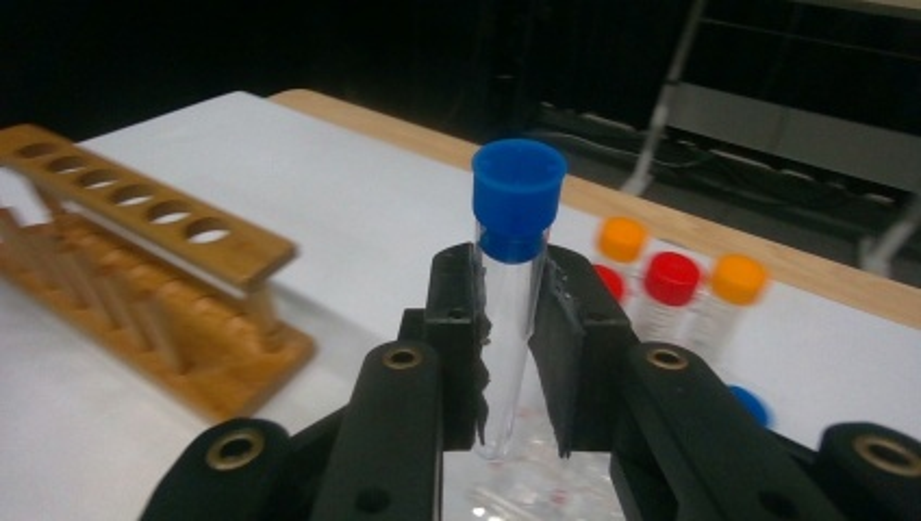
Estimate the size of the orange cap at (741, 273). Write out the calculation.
Actual span ~ 2.0 cm
Opposite edges: (727, 301), (749, 258)
Span in pixels = sqrt((749 - 727)**2 + (301 - 258)**2) = 48 px
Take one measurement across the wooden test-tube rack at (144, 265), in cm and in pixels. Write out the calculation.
Actual span ~ 9.9 cm
Opposite edges: (108, 347), (180, 191)
Span in pixels = sqrt((180 - 108)**2 + (347 - 191)**2) = 172 px
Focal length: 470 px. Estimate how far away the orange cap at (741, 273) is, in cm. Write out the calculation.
Depth = focal length * actual span / span in pixels = 470 * 2.0 / 48 = 19.6 cm
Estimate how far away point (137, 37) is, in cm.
105.7
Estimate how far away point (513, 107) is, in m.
1.672
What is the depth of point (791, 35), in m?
1.530
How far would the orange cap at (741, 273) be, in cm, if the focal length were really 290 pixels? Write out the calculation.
Depth = focal length * actual span / span in pixels = 290 * 2.0 / 48 = 12.1 cm
